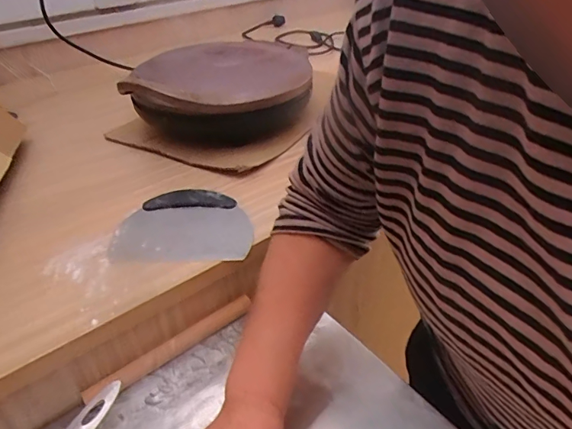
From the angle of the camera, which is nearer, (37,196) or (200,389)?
(200,389)

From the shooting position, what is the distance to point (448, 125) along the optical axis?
25.9 cm

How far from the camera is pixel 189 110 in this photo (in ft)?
1.972

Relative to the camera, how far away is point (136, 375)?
46.0cm

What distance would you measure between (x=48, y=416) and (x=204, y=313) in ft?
0.590

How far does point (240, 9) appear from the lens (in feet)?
4.026

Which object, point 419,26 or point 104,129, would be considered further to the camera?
point 104,129

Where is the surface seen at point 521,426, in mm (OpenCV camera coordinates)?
(164, 147, 307)

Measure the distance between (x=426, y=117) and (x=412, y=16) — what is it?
0.059 m

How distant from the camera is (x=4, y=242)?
1.641 feet

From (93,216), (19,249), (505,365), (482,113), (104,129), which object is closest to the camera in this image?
(482,113)

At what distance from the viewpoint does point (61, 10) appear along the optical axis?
3.431ft

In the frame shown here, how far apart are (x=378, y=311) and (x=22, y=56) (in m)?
0.886

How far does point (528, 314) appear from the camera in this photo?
0.248 meters

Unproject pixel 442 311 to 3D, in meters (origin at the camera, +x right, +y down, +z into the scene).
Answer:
(0.108, 0.067, 0.304)

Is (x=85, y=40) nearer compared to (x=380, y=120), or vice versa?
(x=380, y=120)

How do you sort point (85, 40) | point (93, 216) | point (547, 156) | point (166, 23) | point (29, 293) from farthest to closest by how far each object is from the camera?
point (166, 23) > point (85, 40) > point (93, 216) > point (29, 293) > point (547, 156)

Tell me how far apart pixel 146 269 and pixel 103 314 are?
0.065 meters

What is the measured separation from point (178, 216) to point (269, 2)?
3.149ft

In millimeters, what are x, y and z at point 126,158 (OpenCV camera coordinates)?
(-241, -85, 669)

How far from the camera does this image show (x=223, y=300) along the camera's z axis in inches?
20.74

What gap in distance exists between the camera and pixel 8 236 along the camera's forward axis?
512mm

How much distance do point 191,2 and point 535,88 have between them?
1.094 meters
